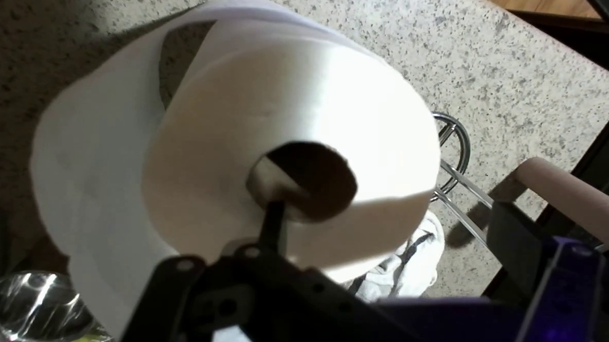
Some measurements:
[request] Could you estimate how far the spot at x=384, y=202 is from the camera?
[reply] Approximately 16 cm.
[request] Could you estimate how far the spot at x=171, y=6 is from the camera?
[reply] Approximately 37 cm.
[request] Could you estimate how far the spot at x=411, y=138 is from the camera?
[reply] Approximately 15 cm.
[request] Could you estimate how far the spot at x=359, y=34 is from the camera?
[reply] Approximately 41 cm.
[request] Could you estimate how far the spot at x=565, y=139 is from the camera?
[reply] Approximately 52 cm.
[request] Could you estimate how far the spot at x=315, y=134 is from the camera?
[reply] Approximately 14 cm.
